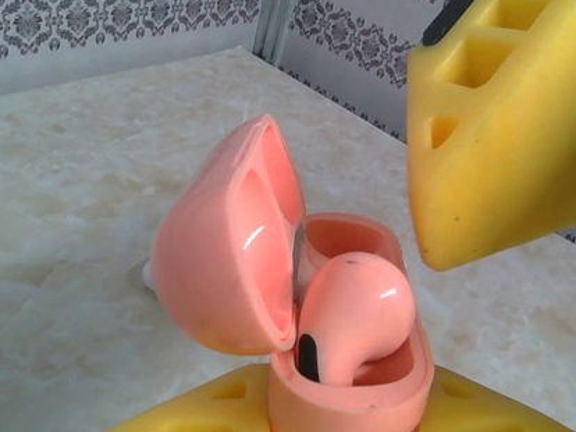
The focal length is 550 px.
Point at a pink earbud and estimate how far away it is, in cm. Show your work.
Location: (359, 311)
Endpoints: (303, 308), (410, 332)
Apparent span = sqrt((410 - 303)**2 + (332 - 308)**2) = 110 px
Real span ~ 1.5 cm
Distance from the camera = focal length * real span / apparent span = 550 * 1.5 / 110 = 7.5 cm
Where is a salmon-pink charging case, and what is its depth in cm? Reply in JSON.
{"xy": [226, 238], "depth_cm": 5.9}
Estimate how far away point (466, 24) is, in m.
0.094
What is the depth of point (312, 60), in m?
0.900
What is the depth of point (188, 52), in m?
0.804
